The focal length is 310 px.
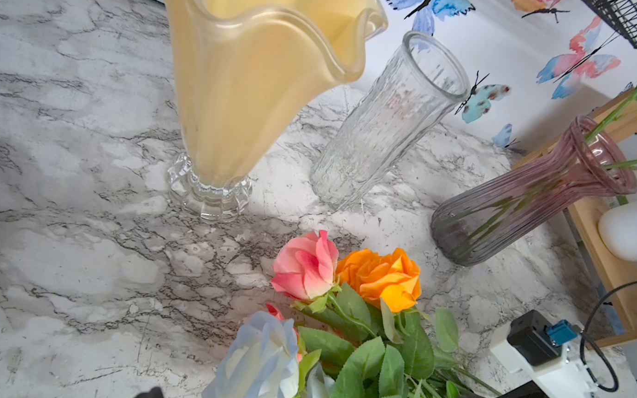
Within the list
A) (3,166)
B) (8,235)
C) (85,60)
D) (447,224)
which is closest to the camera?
(8,235)

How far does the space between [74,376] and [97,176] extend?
166mm

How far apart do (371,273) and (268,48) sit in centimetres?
20.1

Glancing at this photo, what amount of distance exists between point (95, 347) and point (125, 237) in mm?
91

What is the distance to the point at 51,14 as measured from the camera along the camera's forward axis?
0.357 metres

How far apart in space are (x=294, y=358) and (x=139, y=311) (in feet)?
0.511

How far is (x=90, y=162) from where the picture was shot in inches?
11.66

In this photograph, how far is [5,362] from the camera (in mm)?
204

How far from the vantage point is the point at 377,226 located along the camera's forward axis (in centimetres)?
43.3

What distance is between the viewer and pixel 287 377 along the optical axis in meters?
0.176

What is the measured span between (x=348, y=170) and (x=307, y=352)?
20.3 centimetres

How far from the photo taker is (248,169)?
0.914ft

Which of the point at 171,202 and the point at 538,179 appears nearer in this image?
the point at 171,202

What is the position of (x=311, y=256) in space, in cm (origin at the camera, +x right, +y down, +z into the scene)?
(-0.6, 4.7, 25.8)

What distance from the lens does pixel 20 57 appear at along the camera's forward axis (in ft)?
1.037

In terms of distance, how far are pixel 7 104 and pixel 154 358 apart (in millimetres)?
261

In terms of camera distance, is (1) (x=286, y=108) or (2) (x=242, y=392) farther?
(1) (x=286, y=108)

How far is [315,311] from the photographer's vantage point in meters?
0.267

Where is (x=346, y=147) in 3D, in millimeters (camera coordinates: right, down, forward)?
(31, -52, 361)

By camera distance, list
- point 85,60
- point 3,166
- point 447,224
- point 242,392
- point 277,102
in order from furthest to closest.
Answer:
point 447,224, point 85,60, point 3,166, point 277,102, point 242,392

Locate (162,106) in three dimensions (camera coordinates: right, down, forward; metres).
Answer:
(-0.181, -0.098, 0.364)

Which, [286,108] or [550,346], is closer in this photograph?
[286,108]

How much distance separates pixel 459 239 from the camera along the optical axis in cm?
44.2
